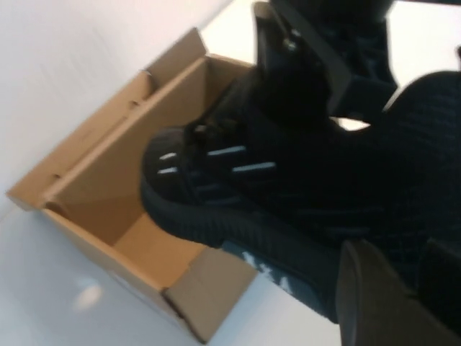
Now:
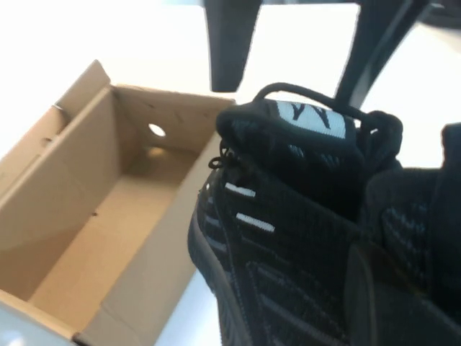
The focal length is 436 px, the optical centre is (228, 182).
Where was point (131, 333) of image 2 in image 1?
[209, 297]
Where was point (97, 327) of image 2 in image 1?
[184, 285]
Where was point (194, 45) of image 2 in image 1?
hidden
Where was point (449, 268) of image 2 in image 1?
on the gripper
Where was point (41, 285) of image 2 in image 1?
[117, 240]
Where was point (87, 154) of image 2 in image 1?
[176, 121]
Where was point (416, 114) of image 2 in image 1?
out of view
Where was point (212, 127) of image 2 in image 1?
hidden
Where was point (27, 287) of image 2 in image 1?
[105, 240]
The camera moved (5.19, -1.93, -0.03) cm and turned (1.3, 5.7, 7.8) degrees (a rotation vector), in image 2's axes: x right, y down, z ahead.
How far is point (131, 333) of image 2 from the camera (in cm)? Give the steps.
Same point in image 1: (209, 297)
Lens distortion: small
With the camera's turn undone = (209, 297) rotated by (-1.3, -5.7, -7.8) degrees = (182, 313)
Parallax in x = 182 - 131 = 51 px
Pixels from centre = 182 - 228 = -46 px
Depth = (focal length * move right - pixels from centre * move ahead) / parallax = (436 * 5.19 - (-46) * (-0.03)) / 51 = (2262.84 - 1.38) / 51 = 2261.46 / 51 = 44.3 cm
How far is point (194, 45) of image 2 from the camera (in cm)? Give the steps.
Same point in image 1: hidden, so can't triangulate
Depth by eye ≈ 88.2 cm
